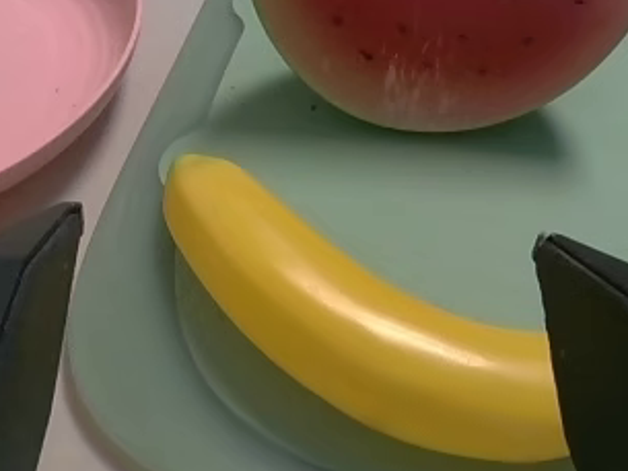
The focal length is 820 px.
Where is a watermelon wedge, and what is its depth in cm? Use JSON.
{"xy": [431, 42], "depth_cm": 27.6}
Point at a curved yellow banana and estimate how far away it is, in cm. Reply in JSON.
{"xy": [454, 385], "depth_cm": 20.5}
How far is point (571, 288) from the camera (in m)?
0.114
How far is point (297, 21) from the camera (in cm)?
27.8
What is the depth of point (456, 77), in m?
0.280
